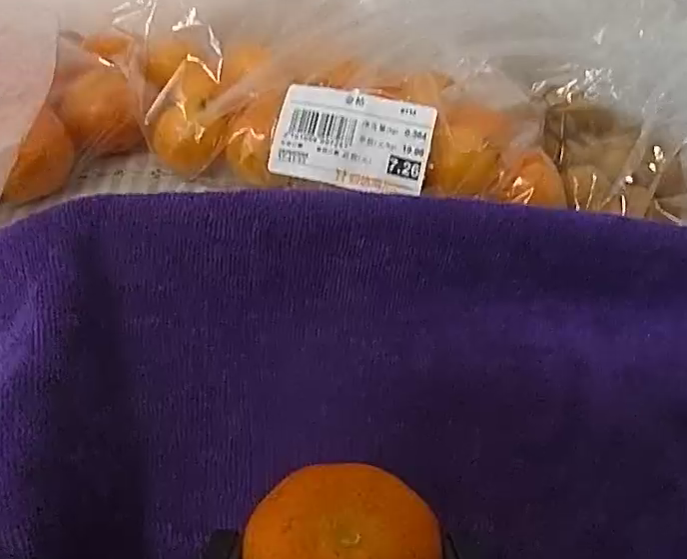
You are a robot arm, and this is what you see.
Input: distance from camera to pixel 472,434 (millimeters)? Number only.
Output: 162
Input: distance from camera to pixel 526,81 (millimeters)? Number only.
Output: 260
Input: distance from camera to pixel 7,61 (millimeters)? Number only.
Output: 201
